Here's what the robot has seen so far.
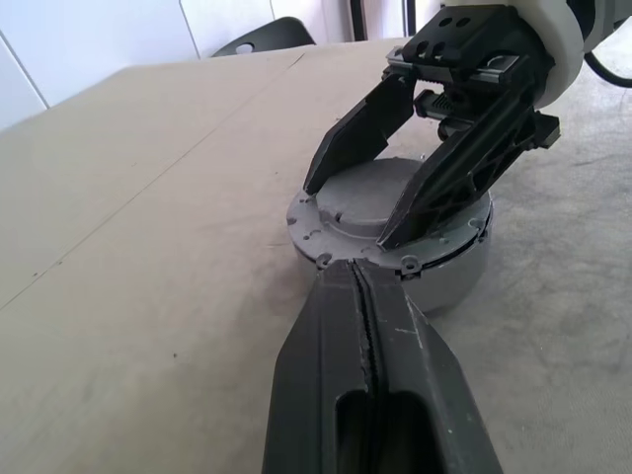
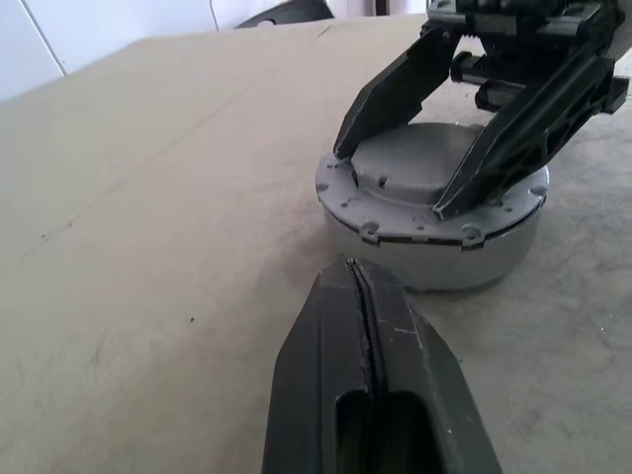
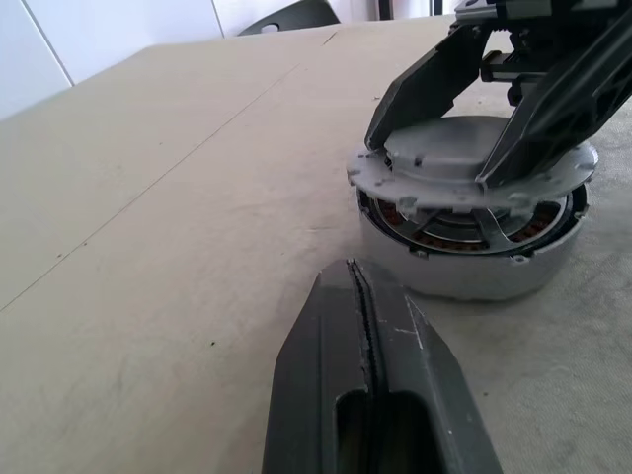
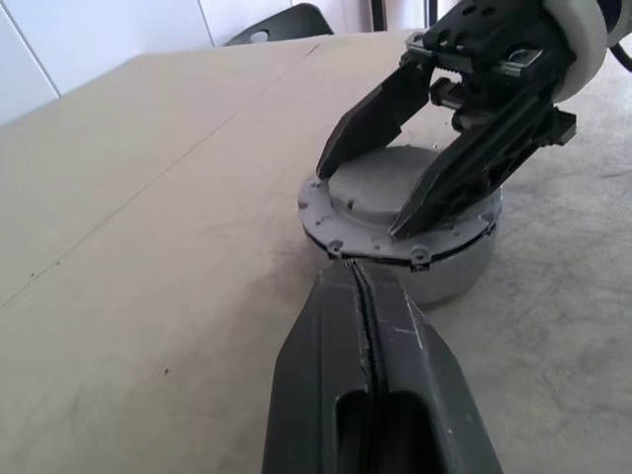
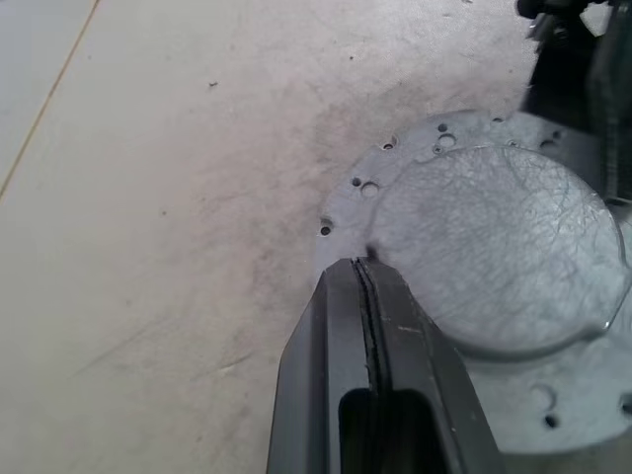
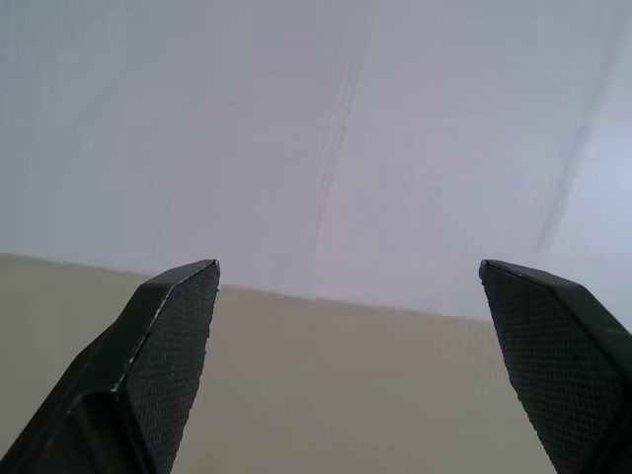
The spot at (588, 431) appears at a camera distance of 6.5 cm.
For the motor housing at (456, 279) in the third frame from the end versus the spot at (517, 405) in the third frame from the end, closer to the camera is the spot at (517, 405) in the third frame from the end.
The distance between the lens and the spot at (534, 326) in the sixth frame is 8.0 cm.
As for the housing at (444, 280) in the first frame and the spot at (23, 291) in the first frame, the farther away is the spot at (23, 291) in the first frame.
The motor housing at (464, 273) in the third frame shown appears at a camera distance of 14.0 cm.
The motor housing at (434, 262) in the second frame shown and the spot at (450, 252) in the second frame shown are 0.7 cm apart.
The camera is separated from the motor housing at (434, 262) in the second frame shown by 13.4 cm.
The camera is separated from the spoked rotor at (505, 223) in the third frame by 13.9 cm.
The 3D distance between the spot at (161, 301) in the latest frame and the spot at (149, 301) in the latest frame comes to 0.2 cm.
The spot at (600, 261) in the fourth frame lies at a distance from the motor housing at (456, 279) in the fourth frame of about 7.4 cm.
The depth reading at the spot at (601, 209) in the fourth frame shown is 19.8 cm.
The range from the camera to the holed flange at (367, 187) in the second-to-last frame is 11.7 cm.
